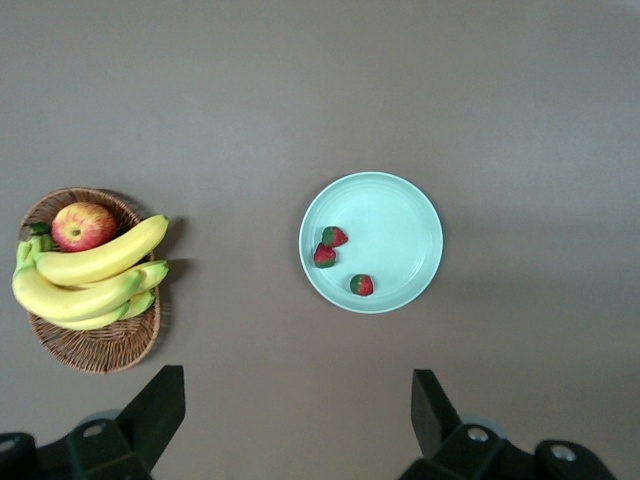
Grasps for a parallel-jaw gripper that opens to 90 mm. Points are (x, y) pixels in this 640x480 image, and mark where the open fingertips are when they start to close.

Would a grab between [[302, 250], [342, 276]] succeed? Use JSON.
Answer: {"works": false, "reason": "too_narrow"}

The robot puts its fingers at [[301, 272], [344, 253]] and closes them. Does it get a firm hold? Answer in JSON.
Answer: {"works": true}

